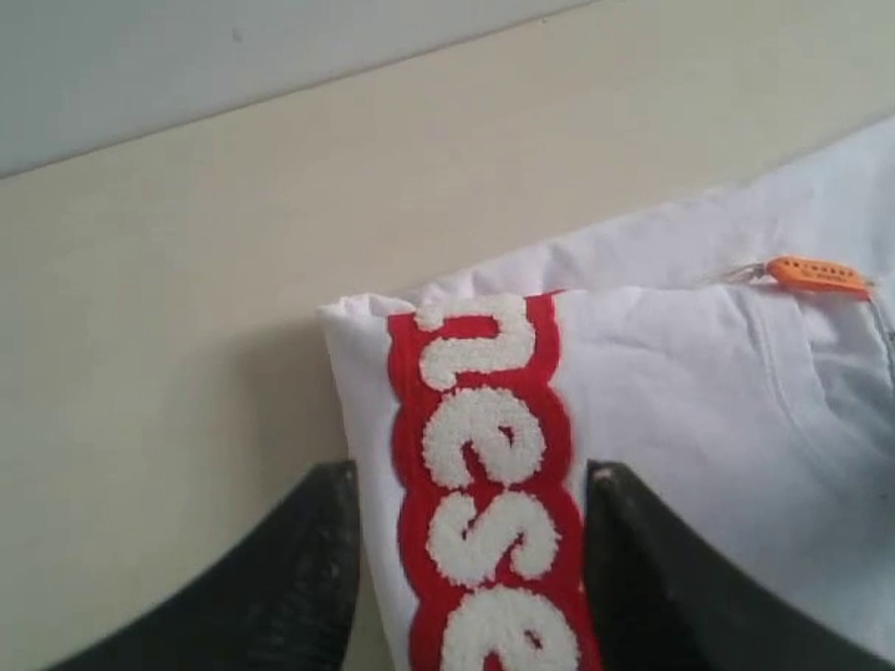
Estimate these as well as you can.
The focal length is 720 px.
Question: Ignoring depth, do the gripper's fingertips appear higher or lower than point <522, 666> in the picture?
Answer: Higher.

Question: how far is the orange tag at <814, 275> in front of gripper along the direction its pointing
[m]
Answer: 0.205 m.

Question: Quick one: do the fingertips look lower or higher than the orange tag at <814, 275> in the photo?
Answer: Lower.

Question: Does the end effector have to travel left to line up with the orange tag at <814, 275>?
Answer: No.

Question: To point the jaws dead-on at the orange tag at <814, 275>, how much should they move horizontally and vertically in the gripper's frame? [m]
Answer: Right by 0.149 m / down by 0.021 m.

